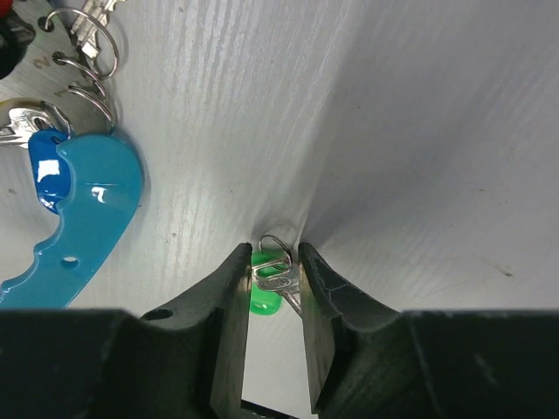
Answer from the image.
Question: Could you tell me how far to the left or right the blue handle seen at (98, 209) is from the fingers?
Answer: left 7.0 cm

